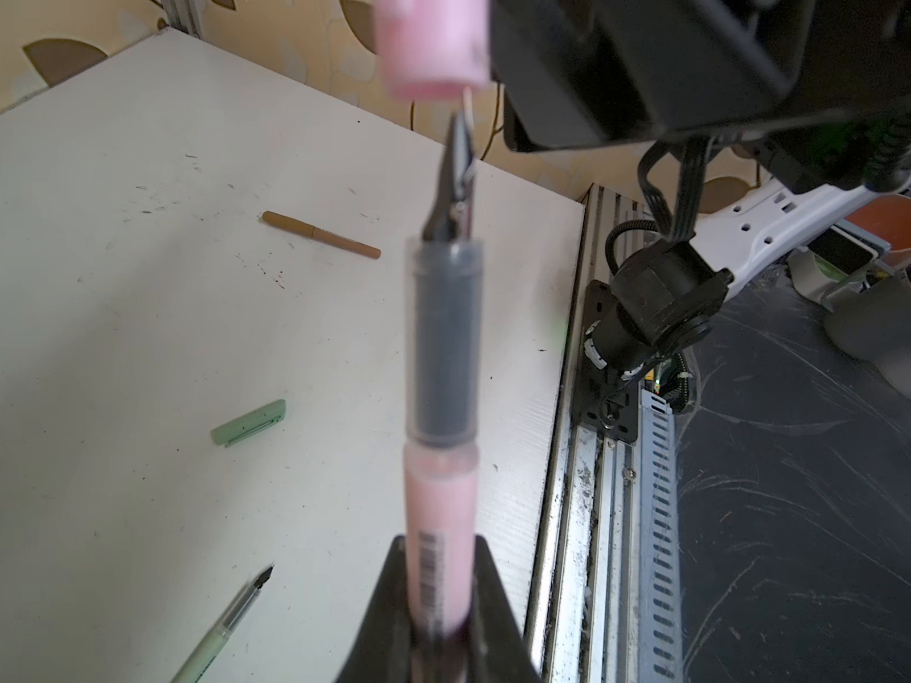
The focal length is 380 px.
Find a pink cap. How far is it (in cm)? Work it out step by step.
Pixel: (431, 34)
Opposite edges: (377, 49), (488, 49)
Size in the image = 488 - 377 = 111 px
Actual size ~ 1.3 cm
Depth = focal length * actual size / size in the image = 380 * 1.3 / 111 = 4.5 cm
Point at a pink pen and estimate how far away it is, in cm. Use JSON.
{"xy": [438, 551], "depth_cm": 6.3}
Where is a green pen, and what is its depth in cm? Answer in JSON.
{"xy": [210, 646], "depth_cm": 25.2}
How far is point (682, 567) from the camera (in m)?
0.345
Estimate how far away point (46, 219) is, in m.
0.387
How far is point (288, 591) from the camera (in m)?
0.279
